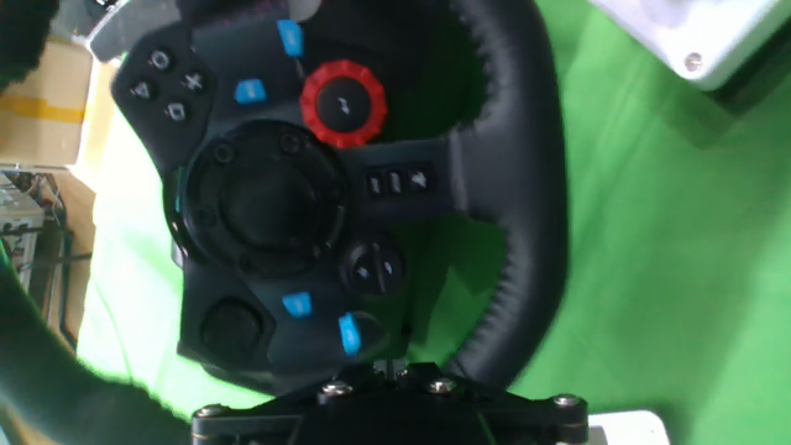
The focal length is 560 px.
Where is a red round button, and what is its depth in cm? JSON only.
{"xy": [339, 72], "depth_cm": 22.7}
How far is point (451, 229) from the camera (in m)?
0.372
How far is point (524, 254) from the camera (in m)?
0.249
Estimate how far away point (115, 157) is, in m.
0.638
